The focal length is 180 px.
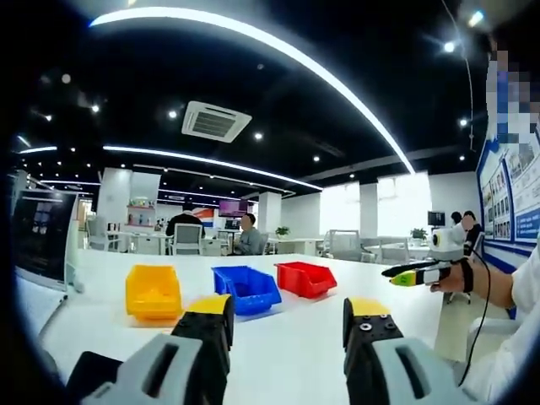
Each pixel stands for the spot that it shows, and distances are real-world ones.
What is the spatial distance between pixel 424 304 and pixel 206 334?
0.513 m

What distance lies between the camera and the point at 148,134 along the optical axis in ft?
8.092

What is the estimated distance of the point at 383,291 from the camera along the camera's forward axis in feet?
1.547

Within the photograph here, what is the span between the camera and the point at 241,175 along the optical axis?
5183 millimetres

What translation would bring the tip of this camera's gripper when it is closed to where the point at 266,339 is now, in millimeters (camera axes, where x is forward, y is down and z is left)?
(127, 155, 25)

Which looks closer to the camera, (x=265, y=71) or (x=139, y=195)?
(x=265, y=71)

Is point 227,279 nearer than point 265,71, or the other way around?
point 227,279

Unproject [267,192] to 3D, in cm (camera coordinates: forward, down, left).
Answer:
(582.2, -83.3, 51.5)

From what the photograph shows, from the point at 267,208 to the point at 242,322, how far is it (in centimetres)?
545.4

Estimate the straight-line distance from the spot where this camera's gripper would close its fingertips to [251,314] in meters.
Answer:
0.280

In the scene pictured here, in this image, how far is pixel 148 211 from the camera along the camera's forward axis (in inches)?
119.80

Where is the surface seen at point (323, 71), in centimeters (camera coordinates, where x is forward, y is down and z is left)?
(134.6, -152.5, -42.4)

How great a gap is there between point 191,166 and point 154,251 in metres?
2.802

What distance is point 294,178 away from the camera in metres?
5.378

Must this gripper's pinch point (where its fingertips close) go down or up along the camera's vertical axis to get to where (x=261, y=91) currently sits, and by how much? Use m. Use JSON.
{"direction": "up", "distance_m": 1.832}

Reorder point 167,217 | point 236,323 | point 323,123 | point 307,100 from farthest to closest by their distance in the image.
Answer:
point 167,217, point 323,123, point 307,100, point 236,323

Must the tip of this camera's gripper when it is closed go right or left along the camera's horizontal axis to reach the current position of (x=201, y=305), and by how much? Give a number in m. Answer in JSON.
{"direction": "left", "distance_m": 0.044}

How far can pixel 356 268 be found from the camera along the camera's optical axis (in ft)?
2.849

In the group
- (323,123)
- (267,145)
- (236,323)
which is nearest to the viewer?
(236,323)

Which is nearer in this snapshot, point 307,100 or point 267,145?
point 307,100

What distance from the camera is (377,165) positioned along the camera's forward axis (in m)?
3.916

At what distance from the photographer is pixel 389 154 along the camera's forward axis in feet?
11.884

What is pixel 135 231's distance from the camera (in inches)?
108.64

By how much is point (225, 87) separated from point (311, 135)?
1942 millimetres

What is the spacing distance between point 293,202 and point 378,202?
2.906 m

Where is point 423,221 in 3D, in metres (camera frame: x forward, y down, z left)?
(3.517, 0.085, -3.620)

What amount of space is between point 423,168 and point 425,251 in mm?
3167
